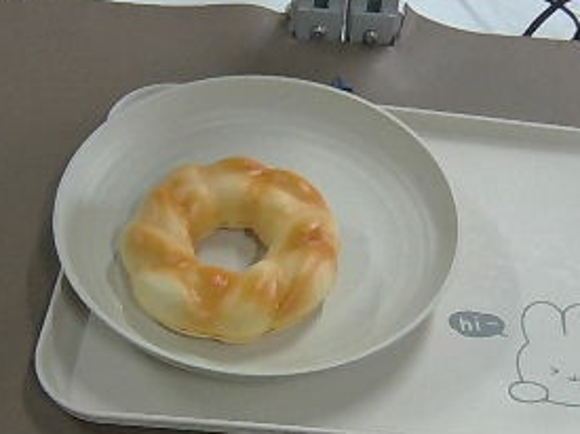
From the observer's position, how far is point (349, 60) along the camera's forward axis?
2.026 ft

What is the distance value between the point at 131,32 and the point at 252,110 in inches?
4.65

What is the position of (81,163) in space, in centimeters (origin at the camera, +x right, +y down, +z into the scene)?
(-10.3, -2.6, 50.2)

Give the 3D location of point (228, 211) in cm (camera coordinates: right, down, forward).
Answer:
(-3.0, -0.2, 48.9)

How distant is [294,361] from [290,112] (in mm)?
161

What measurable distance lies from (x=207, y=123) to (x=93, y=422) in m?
0.187

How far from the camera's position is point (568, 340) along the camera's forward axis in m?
0.476

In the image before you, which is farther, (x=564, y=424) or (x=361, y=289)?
(x=361, y=289)

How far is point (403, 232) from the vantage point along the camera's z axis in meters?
0.509

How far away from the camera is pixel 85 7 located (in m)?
0.640

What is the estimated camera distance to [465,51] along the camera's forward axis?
0.634 m

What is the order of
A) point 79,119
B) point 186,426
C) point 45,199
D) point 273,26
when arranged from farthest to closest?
point 273,26 → point 79,119 → point 45,199 → point 186,426

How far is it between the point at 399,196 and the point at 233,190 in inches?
3.67

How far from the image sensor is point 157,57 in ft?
2.002

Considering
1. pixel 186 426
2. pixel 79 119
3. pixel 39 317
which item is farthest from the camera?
pixel 79 119

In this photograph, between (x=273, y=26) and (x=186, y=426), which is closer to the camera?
(x=186, y=426)

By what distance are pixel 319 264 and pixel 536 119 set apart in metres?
0.206

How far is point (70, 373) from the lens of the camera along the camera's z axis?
1.467ft

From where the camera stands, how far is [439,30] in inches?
25.29

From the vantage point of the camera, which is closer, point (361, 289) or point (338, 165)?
point (361, 289)

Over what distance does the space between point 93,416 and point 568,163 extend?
1.007 feet

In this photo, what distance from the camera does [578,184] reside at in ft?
1.814

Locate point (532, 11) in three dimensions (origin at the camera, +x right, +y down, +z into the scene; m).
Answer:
(0.209, -0.176, 0.850)
